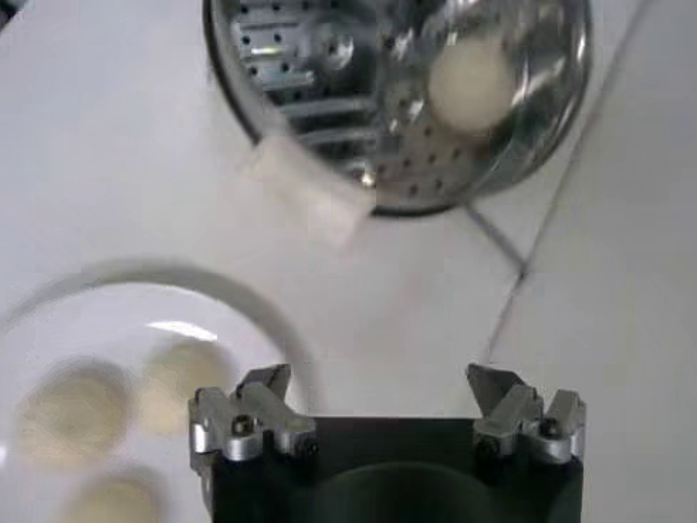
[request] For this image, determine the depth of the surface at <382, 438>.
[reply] 0.154 m
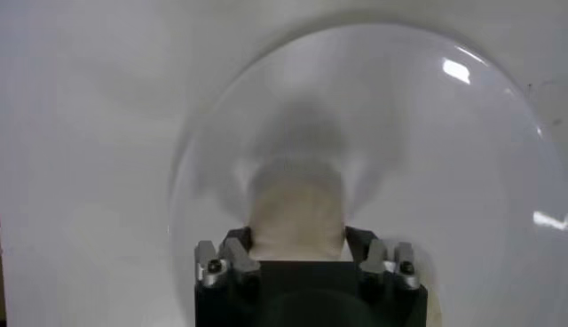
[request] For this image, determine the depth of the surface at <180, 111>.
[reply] 0.237 m
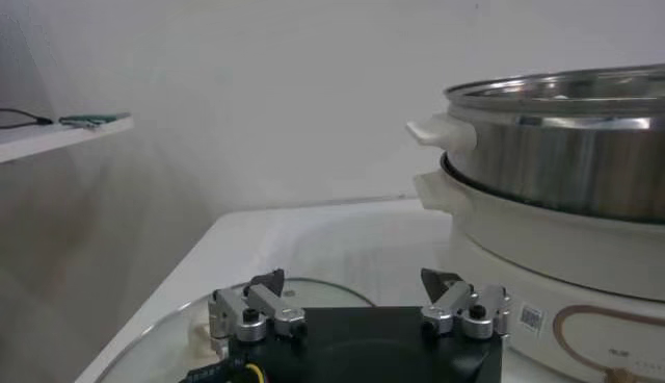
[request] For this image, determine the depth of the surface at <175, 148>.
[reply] 0.675 m
